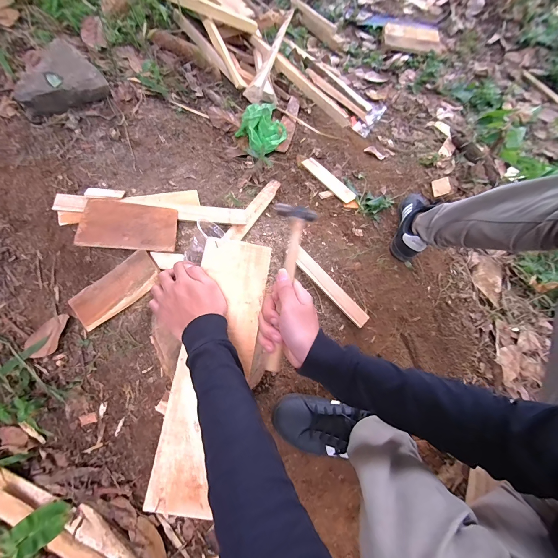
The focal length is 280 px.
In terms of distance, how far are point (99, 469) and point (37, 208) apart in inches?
22.71

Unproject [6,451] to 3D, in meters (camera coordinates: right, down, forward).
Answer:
(-0.634, 0.401, 0.653)

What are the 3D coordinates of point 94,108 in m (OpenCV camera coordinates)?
(-0.436, -0.402, 0.663)

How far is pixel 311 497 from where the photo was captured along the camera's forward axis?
0.551 m

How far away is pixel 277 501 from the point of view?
237 mm

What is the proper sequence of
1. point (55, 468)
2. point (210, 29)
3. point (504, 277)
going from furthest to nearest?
1. point (210, 29)
2. point (504, 277)
3. point (55, 468)

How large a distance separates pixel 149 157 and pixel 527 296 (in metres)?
1.147

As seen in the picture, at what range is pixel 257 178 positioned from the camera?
0.801 metres

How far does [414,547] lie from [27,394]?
75.3cm

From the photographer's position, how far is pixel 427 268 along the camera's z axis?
854 mm

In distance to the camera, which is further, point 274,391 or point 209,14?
point 209,14

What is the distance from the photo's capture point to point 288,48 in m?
1.257

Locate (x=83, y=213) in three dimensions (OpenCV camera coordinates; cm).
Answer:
(-40.9, -13.6, 58.7)

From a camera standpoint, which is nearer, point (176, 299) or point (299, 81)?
point (176, 299)

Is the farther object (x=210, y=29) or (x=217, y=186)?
(x=210, y=29)

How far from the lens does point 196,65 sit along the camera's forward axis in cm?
87.5

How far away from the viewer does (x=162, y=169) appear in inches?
26.71

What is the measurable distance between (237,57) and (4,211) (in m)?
0.984

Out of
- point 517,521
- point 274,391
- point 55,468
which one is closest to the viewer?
point 517,521

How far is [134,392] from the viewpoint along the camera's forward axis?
0.588 meters

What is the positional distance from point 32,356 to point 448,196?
1.302m

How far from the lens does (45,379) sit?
59.3 centimetres

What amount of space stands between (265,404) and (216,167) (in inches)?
23.71
